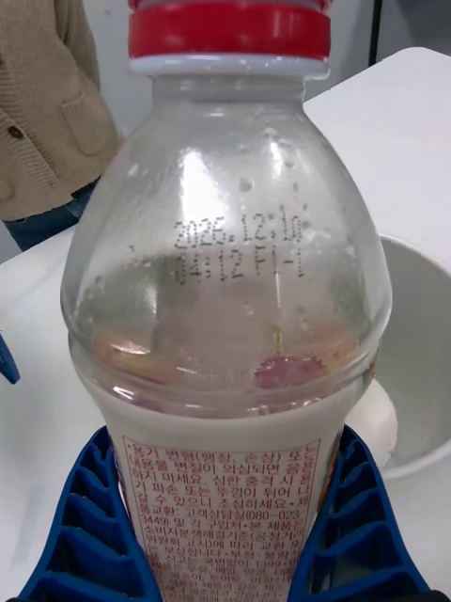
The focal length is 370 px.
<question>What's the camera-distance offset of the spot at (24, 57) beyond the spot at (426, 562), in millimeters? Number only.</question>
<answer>186</answer>
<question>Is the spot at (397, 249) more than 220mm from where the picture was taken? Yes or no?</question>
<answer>yes</answer>
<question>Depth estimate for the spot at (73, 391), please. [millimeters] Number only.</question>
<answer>550</answer>
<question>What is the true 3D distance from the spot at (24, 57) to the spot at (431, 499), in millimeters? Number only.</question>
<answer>796</answer>
